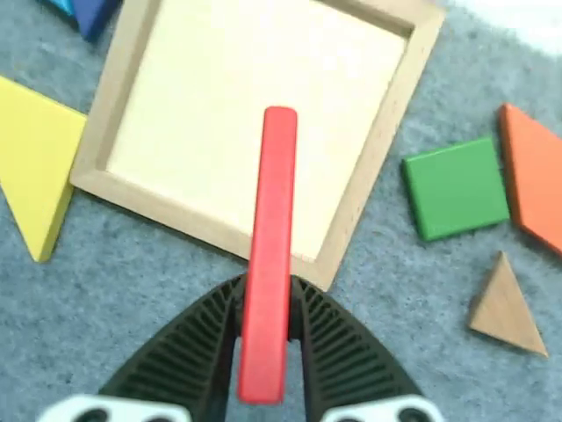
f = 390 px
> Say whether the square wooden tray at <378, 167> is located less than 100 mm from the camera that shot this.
No
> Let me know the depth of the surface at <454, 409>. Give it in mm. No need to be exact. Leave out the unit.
184
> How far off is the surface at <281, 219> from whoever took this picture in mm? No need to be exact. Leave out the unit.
108
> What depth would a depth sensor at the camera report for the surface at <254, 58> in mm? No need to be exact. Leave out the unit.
171
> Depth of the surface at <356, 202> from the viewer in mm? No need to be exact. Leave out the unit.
169
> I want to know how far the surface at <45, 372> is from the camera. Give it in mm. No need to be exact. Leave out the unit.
194
